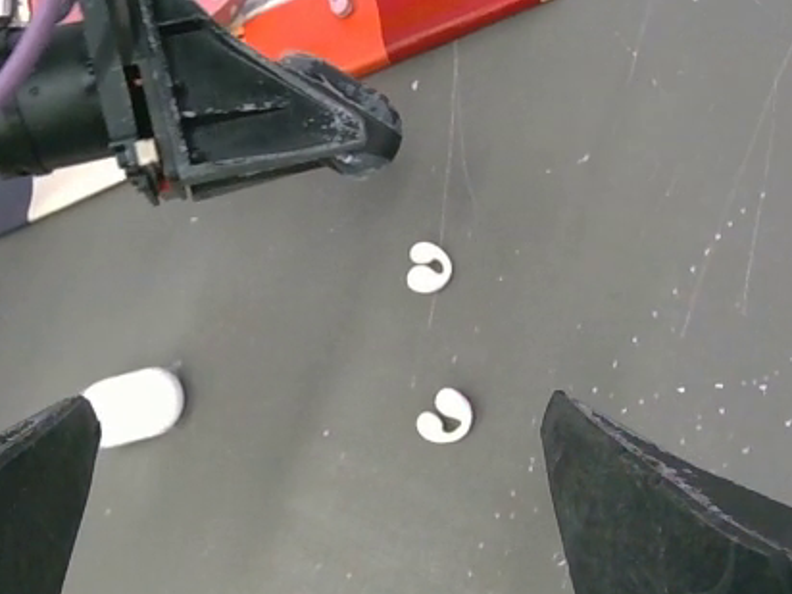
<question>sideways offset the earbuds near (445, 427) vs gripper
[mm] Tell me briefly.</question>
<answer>Maybe 57 mm right.</answer>
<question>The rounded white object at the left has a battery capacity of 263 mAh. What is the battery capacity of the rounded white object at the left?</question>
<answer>263 mAh</answer>
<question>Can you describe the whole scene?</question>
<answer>A dark grey, scratched surface with scattered white specks has two small curved white pieces near the middle and a rounded white object at the left. Black gripper parts show in the lower corners, and another black robotic tool reaches in from the upper left. Behind that tool, along the top, is something with red and orange sections.</answer>
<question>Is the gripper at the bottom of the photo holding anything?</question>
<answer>No, its fingers are apart with nothing gripped between them, though the left one overlaps the white object in view.</answer>
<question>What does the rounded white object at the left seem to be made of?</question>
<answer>It seems to be made of smooth, hard plastic.</answer>
